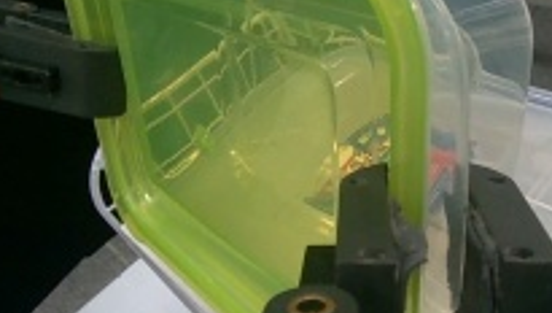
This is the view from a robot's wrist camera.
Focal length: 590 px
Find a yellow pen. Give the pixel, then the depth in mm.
yellow pen not found

Which sits closer to the camera, pixel 491,265 or pixel 111,82, in this frame?
pixel 491,265

What's the distance from my viewpoint to the lid seen at 410,109? No need to be exact.
84 mm

